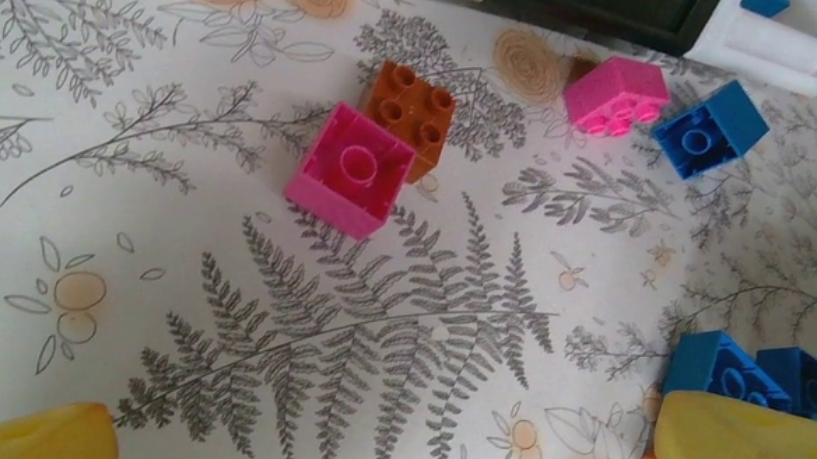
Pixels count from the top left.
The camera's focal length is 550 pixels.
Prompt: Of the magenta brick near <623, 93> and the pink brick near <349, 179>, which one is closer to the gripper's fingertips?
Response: The pink brick

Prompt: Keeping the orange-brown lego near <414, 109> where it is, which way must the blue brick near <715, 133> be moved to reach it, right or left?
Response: Left

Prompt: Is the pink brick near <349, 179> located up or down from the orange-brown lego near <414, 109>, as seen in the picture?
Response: Down

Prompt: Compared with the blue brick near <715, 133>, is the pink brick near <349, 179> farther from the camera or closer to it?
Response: Closer

